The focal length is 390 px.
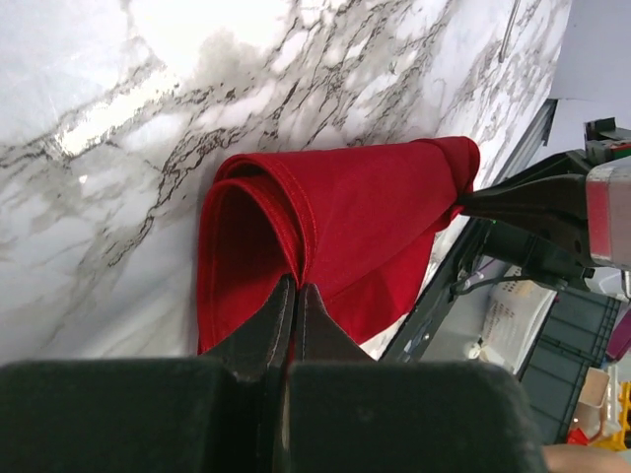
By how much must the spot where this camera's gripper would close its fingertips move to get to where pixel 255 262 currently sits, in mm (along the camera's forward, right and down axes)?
(26, -22, -9)

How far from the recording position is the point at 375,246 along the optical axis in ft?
0.650

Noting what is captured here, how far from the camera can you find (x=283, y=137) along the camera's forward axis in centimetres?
17.0

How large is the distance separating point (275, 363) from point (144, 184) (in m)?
0.084

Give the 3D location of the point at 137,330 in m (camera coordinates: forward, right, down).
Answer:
(0.143, -0.067, 0.033)

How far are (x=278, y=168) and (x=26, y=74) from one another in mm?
76

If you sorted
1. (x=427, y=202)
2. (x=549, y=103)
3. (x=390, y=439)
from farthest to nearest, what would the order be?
1. (x=549, y=103)
2. (x=427, y=202)
3. (x=390, y=439)

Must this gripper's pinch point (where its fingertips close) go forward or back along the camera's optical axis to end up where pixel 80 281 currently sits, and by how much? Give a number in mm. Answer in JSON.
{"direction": "back", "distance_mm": 30}

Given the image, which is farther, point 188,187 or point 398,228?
point 398,228

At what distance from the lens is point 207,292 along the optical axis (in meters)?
0.160

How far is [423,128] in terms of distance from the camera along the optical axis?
28.6cm

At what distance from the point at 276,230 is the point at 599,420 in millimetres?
2725

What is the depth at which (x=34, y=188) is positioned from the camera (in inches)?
3.98

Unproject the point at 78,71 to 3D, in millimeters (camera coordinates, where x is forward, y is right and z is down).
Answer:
(100, -63, -44)

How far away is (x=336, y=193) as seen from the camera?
16.4cm

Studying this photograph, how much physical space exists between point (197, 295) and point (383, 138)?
150mm

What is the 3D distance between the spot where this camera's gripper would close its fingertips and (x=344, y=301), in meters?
0.117

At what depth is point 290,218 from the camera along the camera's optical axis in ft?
0.470

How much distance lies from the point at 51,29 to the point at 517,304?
2.924ft

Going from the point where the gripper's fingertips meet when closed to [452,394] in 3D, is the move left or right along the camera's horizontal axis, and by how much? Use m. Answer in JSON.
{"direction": "right", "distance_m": 0.017}

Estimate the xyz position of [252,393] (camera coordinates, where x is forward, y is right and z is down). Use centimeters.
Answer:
(4.5, -0.8, 1.8)

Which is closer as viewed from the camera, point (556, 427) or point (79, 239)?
point (79, 239)

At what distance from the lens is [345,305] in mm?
262

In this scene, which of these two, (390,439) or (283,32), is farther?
(283,32)

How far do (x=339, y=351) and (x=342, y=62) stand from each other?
0.151 m

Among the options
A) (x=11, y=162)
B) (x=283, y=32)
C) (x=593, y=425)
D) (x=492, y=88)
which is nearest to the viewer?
(x=11, y=162)

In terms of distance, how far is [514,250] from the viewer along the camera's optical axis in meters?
0.528
